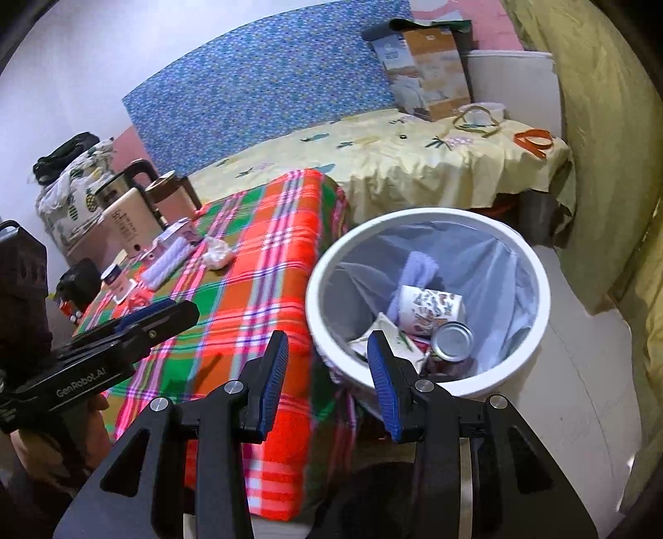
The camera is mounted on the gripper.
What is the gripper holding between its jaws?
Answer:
The gripper is not holding anything.
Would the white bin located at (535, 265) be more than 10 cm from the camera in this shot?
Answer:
Yes.
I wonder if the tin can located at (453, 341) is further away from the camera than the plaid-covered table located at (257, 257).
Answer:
No.
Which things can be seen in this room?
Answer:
Trash bin, plaid-covered table, bed, cardboard box, kettle, curtain, gripper
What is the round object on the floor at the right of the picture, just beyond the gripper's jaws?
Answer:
It is a white trash bin with a liner bag inside.
